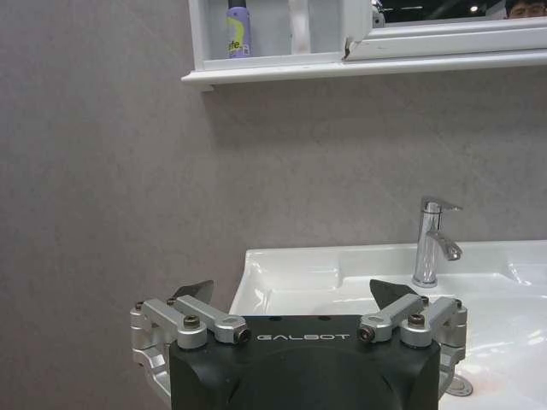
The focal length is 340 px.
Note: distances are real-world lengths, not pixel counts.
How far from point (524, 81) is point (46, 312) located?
1235 millimetres

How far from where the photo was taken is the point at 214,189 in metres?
0.76

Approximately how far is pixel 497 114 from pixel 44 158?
1006 mm

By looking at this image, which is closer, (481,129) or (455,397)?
(455,397)

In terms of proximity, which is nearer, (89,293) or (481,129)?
(481,129)

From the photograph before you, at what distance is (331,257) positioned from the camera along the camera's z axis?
75.9 cm

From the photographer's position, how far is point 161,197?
0.77 m

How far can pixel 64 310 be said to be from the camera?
2.812 feet

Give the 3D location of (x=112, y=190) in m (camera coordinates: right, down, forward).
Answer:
(-0.382, -0.047, 0.777)

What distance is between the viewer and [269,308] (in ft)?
2.19

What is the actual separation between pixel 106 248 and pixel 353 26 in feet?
2.37

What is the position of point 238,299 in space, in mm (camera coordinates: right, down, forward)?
(-68, 163, 611)

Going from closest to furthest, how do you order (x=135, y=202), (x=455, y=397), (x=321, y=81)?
1. (x=455, y=397)
2. (x=321, y=81)
3. (x=135, y=202)

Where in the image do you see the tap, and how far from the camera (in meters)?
[431,244], 0.679 meters

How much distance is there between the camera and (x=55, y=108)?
0.74m

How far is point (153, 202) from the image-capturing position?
2.553ft

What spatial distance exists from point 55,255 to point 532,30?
1090mm

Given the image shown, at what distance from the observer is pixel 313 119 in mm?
716
